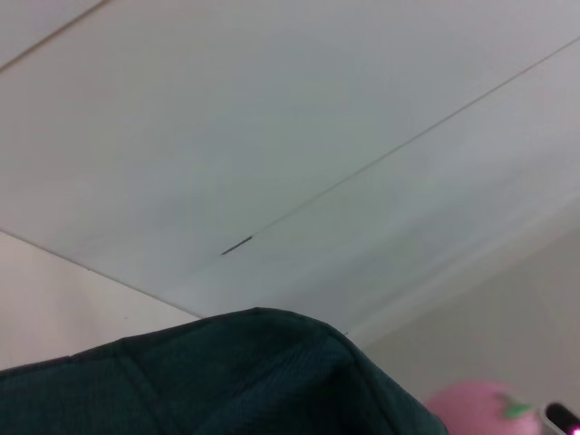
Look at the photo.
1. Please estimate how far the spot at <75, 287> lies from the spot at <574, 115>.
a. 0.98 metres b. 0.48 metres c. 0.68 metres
c
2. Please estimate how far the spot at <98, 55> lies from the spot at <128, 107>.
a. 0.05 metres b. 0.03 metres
a
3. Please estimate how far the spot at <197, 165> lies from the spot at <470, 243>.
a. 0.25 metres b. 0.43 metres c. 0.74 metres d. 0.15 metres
c
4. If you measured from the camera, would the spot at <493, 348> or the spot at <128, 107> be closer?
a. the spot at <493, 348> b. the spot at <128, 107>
b
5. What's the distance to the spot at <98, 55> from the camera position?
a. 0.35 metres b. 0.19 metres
a
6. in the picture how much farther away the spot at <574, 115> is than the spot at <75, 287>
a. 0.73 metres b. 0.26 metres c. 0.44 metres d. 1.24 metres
b
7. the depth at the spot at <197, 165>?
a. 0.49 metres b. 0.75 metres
a
